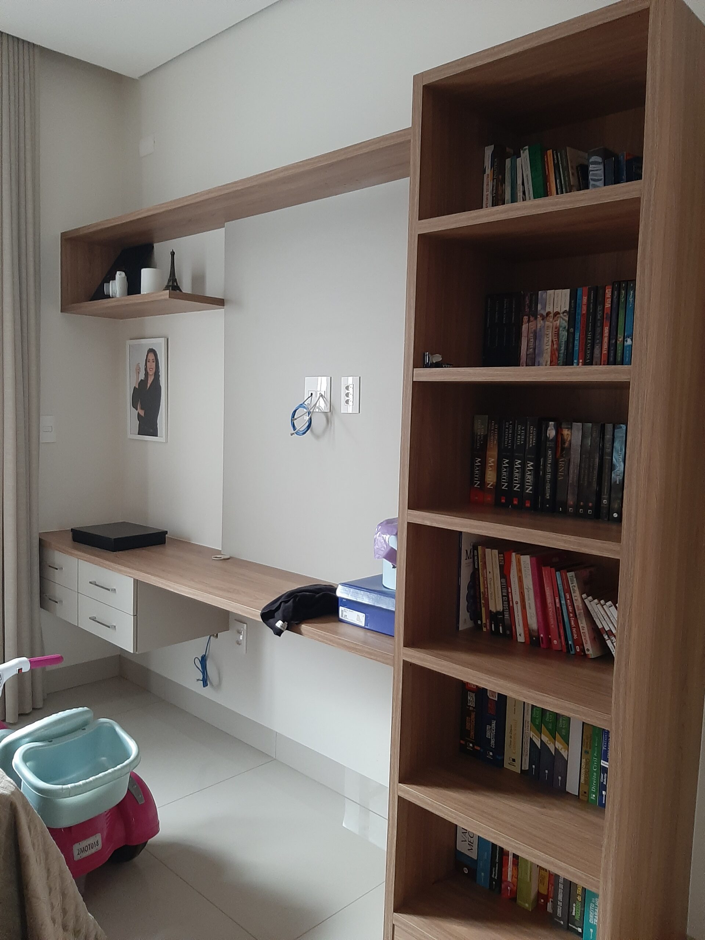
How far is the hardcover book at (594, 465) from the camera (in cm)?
166.4
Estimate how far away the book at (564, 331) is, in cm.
171.7
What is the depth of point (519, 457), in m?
1.787
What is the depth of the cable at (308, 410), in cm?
251.8
